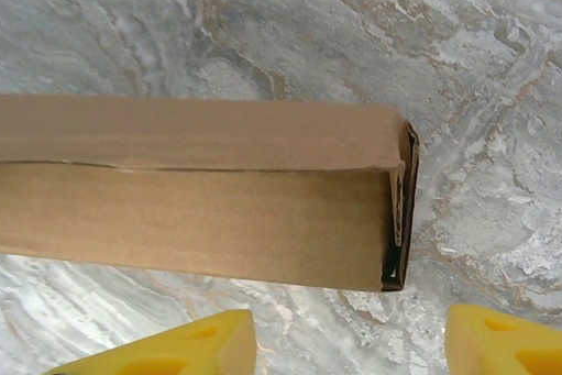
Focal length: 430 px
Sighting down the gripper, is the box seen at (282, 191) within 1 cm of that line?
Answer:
no
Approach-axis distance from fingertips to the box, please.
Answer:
roughly 4.5 cm
